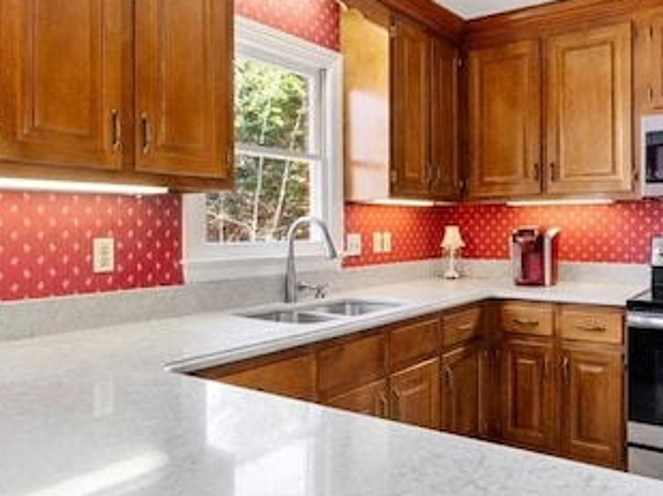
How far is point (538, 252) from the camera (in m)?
3.420
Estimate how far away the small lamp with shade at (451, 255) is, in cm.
379.1
